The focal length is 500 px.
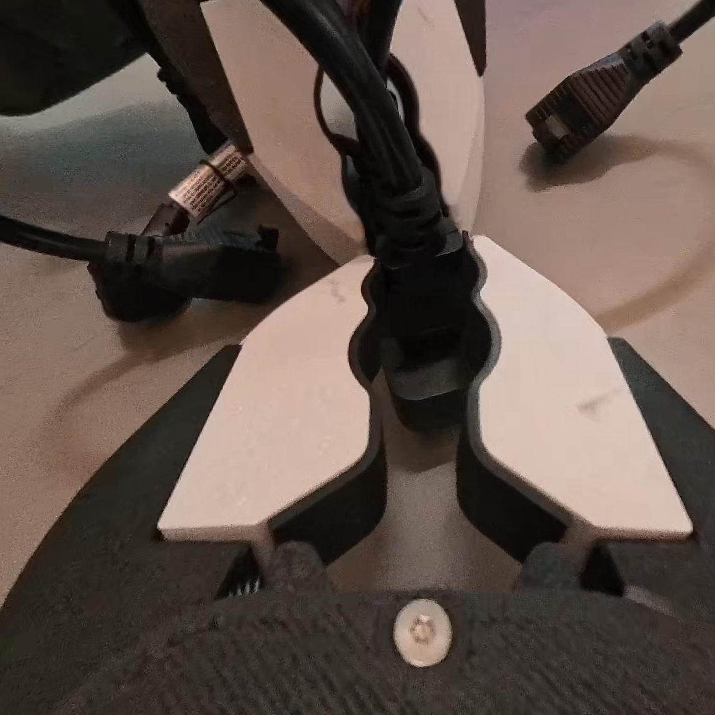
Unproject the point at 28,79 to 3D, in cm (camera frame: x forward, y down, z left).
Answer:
(24.5, -13.6, 15.6)

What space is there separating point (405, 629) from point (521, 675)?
0.039 feet

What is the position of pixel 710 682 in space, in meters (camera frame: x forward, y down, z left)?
(0.048, 0.030, -0.033)

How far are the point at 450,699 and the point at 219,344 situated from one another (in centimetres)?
19.6

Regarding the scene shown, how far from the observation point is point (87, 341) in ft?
0.837

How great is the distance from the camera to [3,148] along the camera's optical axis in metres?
0.359

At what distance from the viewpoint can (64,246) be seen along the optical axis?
0.627ft

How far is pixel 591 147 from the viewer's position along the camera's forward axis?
0.693 feet

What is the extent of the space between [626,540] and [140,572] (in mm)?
59

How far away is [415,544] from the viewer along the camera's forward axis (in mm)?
171

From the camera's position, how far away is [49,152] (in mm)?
339

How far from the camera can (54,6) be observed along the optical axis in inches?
8.36

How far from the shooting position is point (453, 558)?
6.51 inches

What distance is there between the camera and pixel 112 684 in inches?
2.15

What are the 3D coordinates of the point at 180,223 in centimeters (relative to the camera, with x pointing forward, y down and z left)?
(21.7, -5.9, 7.3)
